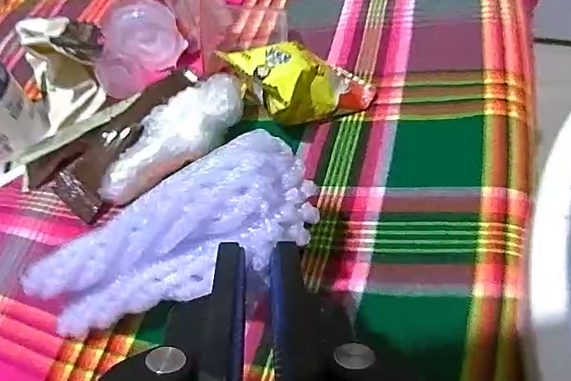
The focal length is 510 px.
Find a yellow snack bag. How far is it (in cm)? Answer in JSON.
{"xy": [297, 82], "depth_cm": 19.4}
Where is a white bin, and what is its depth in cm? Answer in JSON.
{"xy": [553, 206], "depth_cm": 14.4}
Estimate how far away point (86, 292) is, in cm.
14.3
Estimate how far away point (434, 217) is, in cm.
16.8
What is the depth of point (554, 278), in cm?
12.8
